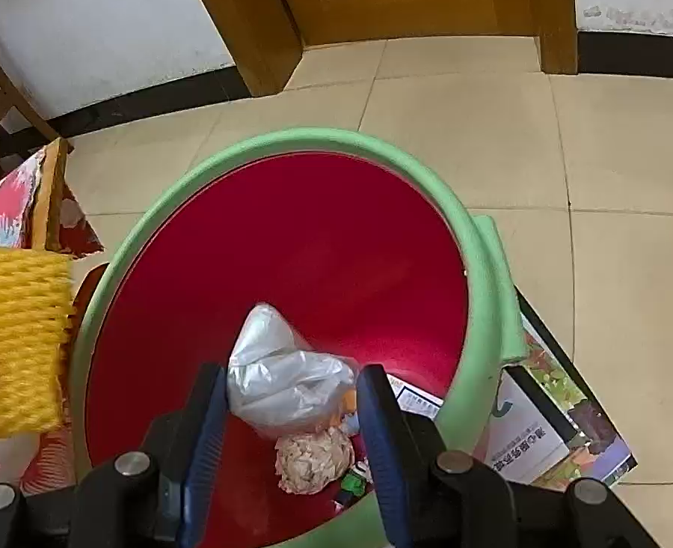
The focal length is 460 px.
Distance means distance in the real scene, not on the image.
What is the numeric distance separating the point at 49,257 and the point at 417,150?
0.95 m

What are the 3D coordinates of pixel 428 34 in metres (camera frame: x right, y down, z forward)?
(0.304, -0.741, 1.281)

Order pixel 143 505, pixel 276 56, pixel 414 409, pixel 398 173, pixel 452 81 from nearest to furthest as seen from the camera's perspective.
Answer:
pixel 143 505 < pixel 398 173 < pixel 414 409 < pixel 452 81 < pixel 276 56

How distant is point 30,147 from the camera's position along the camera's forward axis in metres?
1.78

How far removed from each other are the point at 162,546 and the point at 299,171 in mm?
243

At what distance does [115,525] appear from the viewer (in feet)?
0.19

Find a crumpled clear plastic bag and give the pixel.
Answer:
[272, 362]

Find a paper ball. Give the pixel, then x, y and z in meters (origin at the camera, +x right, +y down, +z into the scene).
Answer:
(313,456), at (-0.017, 0.157, 0.375)

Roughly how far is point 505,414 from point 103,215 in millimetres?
1307

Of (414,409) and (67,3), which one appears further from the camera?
(67,3)

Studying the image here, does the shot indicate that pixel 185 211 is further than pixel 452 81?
No

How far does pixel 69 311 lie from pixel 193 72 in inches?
55.60

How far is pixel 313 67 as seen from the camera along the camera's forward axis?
1.39 meters

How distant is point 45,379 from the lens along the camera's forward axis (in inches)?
6.12

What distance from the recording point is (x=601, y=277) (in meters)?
0.71

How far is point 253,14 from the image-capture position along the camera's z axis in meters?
1.20

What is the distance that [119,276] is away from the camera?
0.923ft

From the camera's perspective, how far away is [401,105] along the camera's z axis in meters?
1.14

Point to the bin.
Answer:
(474,287)

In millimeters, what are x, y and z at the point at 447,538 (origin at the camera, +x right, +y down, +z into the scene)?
(19, 44, 66)
